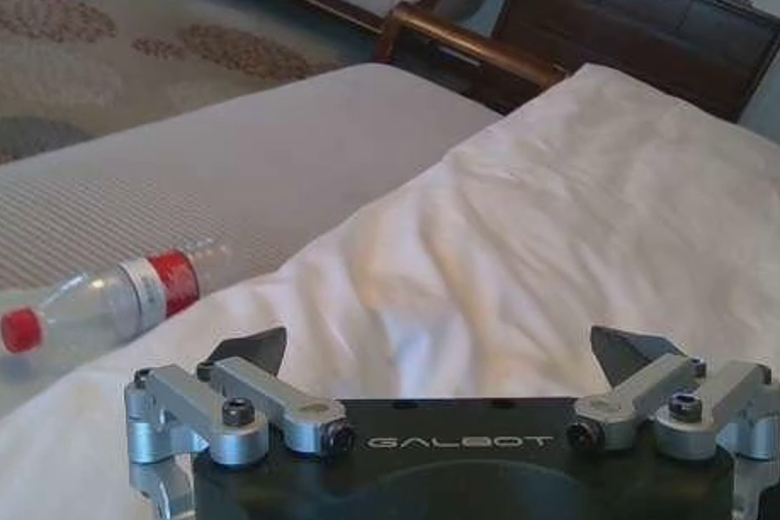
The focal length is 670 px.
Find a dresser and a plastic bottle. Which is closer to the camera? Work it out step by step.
Dresser: pixel (583, 4), depth ≈ 284.8 cm
Plastic bottle: pixel (101, 310), depth ≈ 54.2 cm
Compare the depths: 54.2 < 284.8
Closer: plastic bottle
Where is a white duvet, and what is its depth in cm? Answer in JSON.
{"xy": [614, 204], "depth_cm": 78.2}
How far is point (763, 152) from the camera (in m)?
1.29
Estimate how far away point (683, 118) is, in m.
1.35
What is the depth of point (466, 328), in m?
0.45
